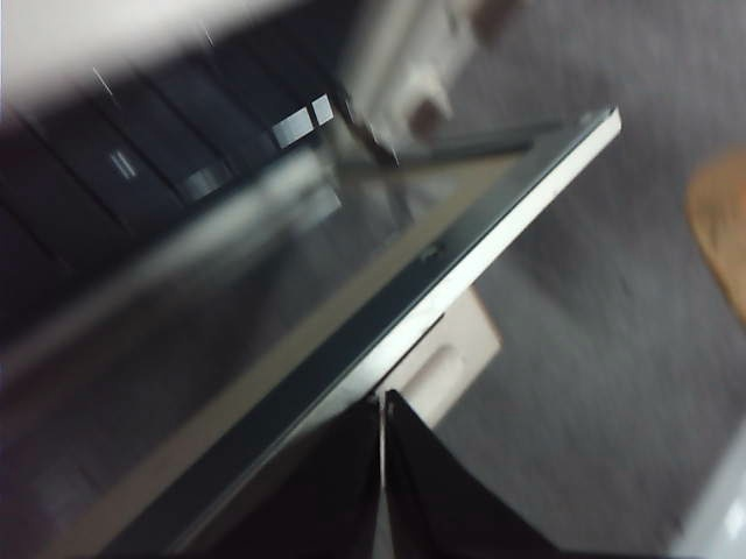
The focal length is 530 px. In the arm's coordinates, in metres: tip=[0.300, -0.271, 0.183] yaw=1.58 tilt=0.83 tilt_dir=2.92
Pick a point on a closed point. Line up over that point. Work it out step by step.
Closed point: at (384, 408)
Where the gripper would land: (381, 386)
Gap right in the image ≈ -0.005 m
Gap up in the image ≈ -0.010 m
Image right, in the arm's axes = (cos(yaw), sin(yaw)) = (cos(1.58), sin(1.58)) = (-0.009, 1.000)
Image up, in the arm's axes = (-sin(yaw), cos(yaw)) = (-1.000, -0.009)
Move = gap right × image right + gap up × image up = -0.005 × (-0.009, 1.000) + (-0.010) × (-1.000, -0.009) = (0.010, -0.005) m
Target = tip + move = (0.300, -0.271) + (0.010, -0.005) = (0.310, -0.276) m
Length of the move = √(0.010² + (-0.005)²) = 0.011 m
Lined up before the move (within 0.02 m)? 0.011 < 0.02, so yes
